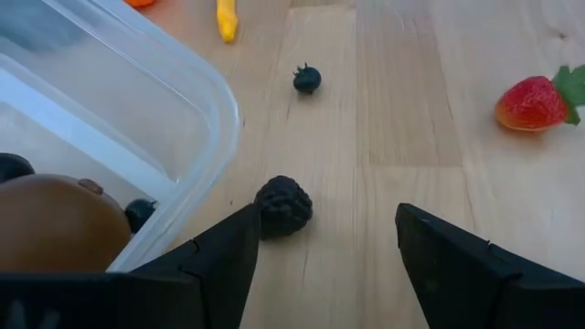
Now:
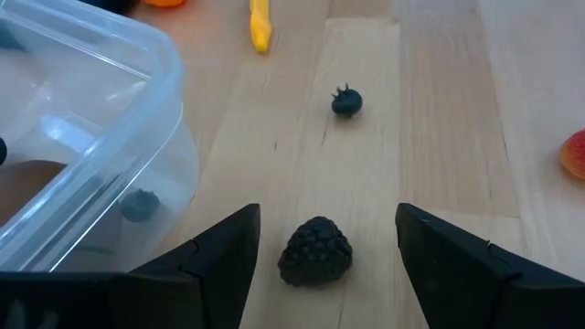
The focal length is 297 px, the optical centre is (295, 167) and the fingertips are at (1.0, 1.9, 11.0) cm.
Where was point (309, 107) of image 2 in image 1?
[273, 86]
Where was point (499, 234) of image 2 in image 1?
[444, 183]
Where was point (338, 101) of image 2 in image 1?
[299, 79]
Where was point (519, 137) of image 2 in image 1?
[461, 98]
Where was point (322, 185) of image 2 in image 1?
[287, 151]
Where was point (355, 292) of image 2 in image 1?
[317, 241]
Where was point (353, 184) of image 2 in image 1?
[315, 149]
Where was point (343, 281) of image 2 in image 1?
[305, 231]
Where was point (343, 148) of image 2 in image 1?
[305, 119]
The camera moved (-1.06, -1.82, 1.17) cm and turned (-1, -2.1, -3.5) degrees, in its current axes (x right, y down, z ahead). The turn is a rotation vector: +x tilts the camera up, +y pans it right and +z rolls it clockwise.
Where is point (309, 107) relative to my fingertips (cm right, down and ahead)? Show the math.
Match in image 1: (273, 86)
Lens distortion: small
Without the rotation = (273, 86) rotated by (1, 2.1, 3.5) degrees = (289, 80)
Parallax in y = 80 - 107 = -27 px
Pixels from centre = 80 - 167 = -87 px
Depth = (focal length * move down - pixels from centre * move ahead) / parallax = (297 * (-1.82) - (-87) * 1.17) / (-27) = (-540.54 - (-101.79)) / (-27) = -438.75 / (-27) = 16.2 cm
Right of the camera = (x - centre x) * depth / focal length = (309 - 295) * 16.2 / 297 = 0.8 cm
Down from the camera = (y - centre y) * depth / focal length = (107 - 167) * 16.2 / 297 = -3.3 cm
From the fingertips = (right, down, depth) - fingertips = (0.8, -3.3, 16.2) - (1.0, 1.9, 11.0) = (-0.2, -5.2, 5.2) cm
Would the fingertips close on that exact spot? no
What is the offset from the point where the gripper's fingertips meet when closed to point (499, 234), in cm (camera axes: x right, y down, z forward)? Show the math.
Match in image 1: (444, 183)
Lens distortion: small
Without the rotation = (444, 183) rotated by (1, 2.1, 3.5) degrees = (457, 188)
Parallax in y = 188 - 234 = -46 px
Pixels from centre = 188 - 167 = 21 px
Depth = (focal length * move down - pixels from centre * move ahead) / parallax = (297 * (-1.82) - 21 * 1.17) / (-46) = (-540.54 - 24.57) / (-46) = -565.11 / (-46) = 12.3 cm
Right of the camera: about 8.6 cm
Down from the camera: about 2.8 cm
From the fingertips = (right, down, depth) - fingertips = (8.6, 2.8, 12.3) - (1.0, 1.9, 11.0) = (7.6, 0.9, 1.3) cm
Would the fingertips close on that exact spot? no
